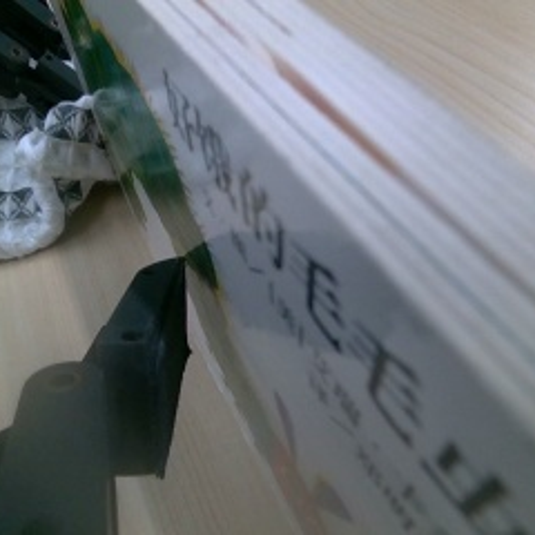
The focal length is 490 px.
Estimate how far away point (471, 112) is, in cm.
22.9
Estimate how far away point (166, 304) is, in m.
0.092
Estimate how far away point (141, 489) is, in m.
0.142
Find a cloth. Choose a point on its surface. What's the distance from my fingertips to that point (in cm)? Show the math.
Where the fingertips would meet: at (280, 304), depth ~ 11.2 cm
Cloth: at (27, 161), depth ~ 18.3 cm
Ahead = object depth - fingertip depth = 18.3 - 11.2 = 7.1 cm
Right of the fingertips ~ -9.0 cm
Down from the fingertips ~ -4.9 cm
Total distance = sqrt(ahead**2 + right**2 + down**2) = sqrt(7.1**2 + (-9.0)**2 + (-4.9)**2) = 12.5 cm
